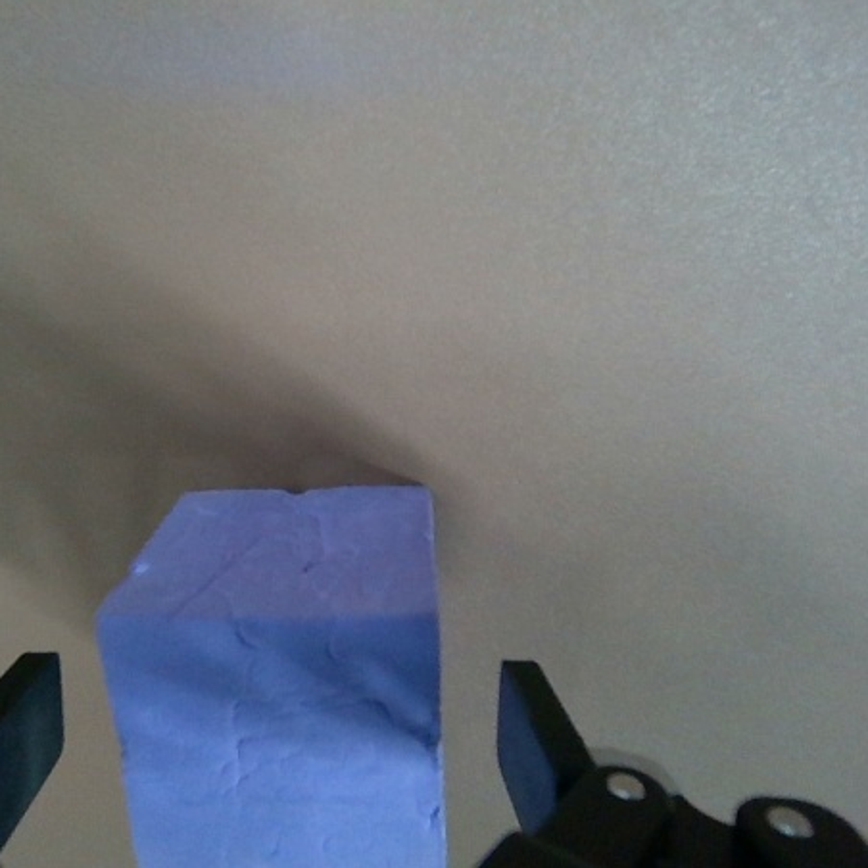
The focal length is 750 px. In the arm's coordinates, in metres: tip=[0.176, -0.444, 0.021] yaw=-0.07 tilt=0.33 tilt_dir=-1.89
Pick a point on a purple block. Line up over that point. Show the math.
Purple block: at (269, 628)
Going straight down, the gripper lands at: (281, 696)
Offset right in the image ≈ 0.004 m
Offset up in the image ≈ 0.041 m
Image right, in the arm's axes = (cos(yaw), sin(yaw)) = (cos(-0.07), sin(-0.07)) = (0.998, -0.070)
Image up, in the arm's axes = (-sin(yaw), cos(yaw)) = (0.070, 0.998)
Move = offset right · image right + offset up · image up = 0.004 · (0.998, -0.070) + 0.041 · (0.070, 0.998) = (0.007, 0.041) m
New position = tip + move = (0.176, -0.444) + (0.007, 0.041) = (0.183, -0.403) m
Distance to move = √(0.007² + 0.041²) = 0.042 m
Lined up before the move (within 0.02 m)? 0.042 ≥ 0.02, so no
